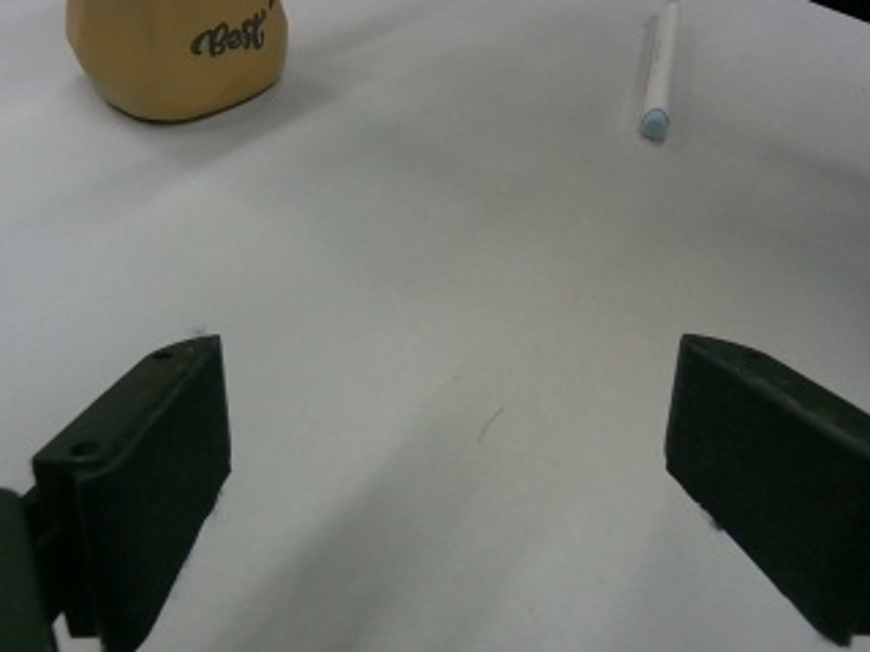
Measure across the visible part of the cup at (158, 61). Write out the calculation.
Real size ≈ 7.8 cm
Edges: (80, 61), (284, 61)
Size in pixels = 284 − 80 = 204 px
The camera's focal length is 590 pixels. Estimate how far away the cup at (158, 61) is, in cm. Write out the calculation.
Depth = focal length × real size ÷ size in pixels = 590 × 7.8 ÷ 204 = 22.6 cm
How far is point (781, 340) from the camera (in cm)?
20.8
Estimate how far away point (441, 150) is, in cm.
25.0
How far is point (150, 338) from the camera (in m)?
0.171
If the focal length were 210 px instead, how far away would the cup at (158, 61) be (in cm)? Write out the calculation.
Depth = focal length × real size ÷ size in pixels = 210 × 7.8 ÷ 204 = 8.0 cm
